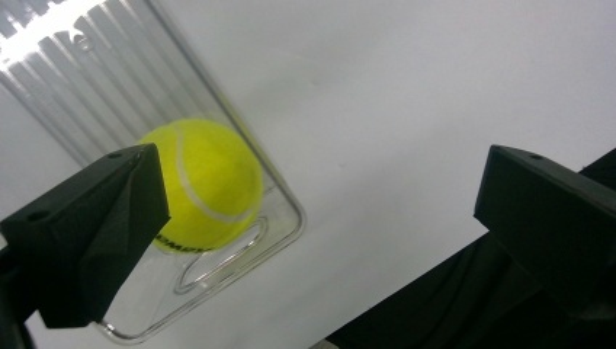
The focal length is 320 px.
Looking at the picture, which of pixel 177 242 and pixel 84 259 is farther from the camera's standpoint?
pixel 177 242

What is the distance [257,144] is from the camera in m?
0.195

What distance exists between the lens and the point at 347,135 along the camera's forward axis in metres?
0.205

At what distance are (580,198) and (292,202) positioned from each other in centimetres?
16.2

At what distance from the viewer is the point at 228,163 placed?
138 millimetres

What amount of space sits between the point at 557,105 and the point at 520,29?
2.54 inches

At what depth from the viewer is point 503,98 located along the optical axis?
0.717ft

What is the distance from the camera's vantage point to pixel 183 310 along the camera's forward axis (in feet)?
0.705

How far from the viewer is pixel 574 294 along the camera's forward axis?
0.212 feet

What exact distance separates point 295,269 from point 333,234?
0.121 feet

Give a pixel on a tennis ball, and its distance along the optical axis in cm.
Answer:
(202, 186), 13.3 cm

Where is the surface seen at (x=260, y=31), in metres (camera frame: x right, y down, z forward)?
(-0.026, -0.082, 0.179)

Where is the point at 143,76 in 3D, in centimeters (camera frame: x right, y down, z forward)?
(-9.1, -5.4, 17.4)

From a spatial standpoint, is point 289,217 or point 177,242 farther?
point 289,217

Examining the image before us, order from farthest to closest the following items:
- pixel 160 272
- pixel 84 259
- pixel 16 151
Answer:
1. pixel 160 272
2. pixel 16 151
3. pixel 84 259

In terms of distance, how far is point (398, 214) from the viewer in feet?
0.746

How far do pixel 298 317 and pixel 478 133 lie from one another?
187 mm

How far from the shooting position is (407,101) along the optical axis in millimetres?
206
